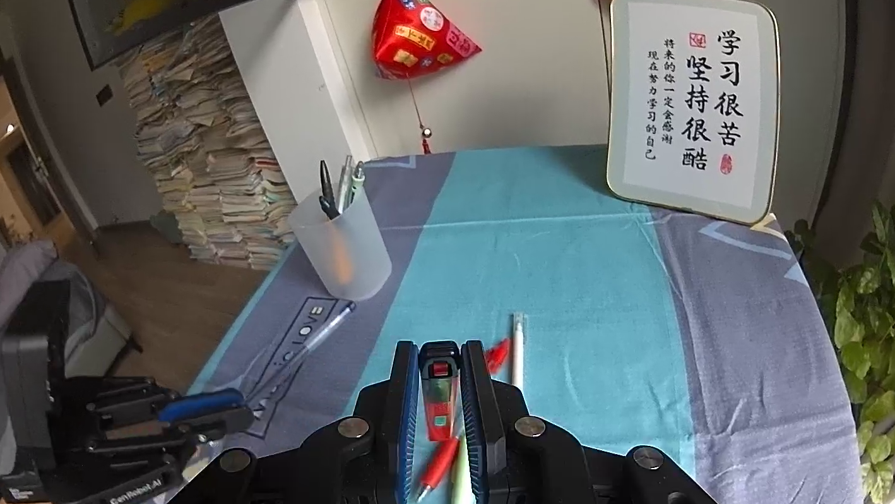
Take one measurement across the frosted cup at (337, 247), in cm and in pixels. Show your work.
Physical size ≈ 7.2 cm
Edges: (310, 261), (378, 227)
Apparent size = √((378 − 310)² + (261 − 227)²) = 76 px
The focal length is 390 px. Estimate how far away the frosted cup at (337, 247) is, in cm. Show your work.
Distance = focal length × physical size ÷ apparent size = 390 × 7.2 ÷ 76 = 36.9 cm
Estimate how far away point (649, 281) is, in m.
0.300
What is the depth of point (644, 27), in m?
0.321
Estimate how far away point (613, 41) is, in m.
0.347
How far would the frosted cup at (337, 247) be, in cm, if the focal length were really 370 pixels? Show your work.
Distance = focal length × physical size ÷ apparent size = 370 × 7.2 ÷ 76 = 35.1 cm
